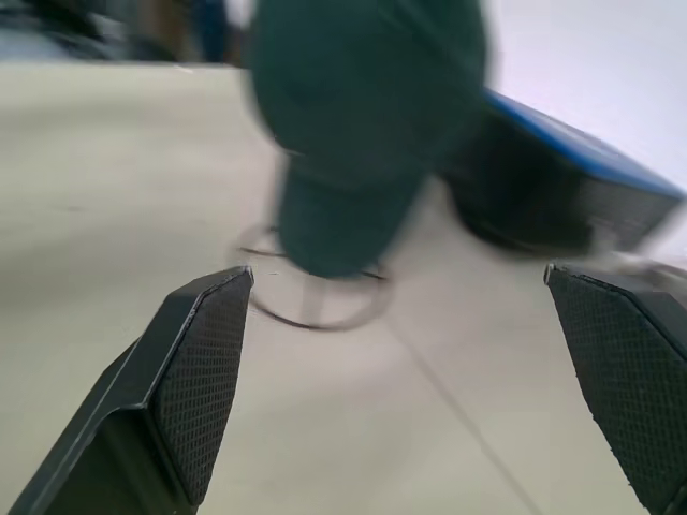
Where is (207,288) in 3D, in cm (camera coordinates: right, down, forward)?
(-2.5, 0.6, 8.0)

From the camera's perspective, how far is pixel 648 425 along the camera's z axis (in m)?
0.07

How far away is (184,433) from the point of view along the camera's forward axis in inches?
2.59

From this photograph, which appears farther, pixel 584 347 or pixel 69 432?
pixel 584 347

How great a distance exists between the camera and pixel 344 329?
1.276ft

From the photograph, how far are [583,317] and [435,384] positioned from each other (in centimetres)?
29.1

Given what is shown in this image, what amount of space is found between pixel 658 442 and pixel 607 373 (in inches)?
0.58

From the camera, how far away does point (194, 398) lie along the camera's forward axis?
0.229 feet

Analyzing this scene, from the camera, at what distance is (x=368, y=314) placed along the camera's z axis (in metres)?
0.41

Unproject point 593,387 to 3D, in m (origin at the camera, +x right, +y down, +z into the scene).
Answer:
(0.051, 0.026, 0.084)

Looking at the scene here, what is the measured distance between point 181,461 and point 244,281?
0.130 feet

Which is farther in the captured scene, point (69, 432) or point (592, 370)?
point (592, 370)

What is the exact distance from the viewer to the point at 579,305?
0.292 ft

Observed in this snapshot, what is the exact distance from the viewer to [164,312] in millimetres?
72

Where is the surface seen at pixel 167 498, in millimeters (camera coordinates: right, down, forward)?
(-26, 37, 64)

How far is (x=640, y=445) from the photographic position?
0.07 m

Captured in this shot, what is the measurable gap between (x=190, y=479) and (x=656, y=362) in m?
0.08

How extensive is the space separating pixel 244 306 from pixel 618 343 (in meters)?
0.07

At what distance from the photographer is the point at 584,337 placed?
87 mm

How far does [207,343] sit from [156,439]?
0.73 inches

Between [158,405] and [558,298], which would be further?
[558,298]
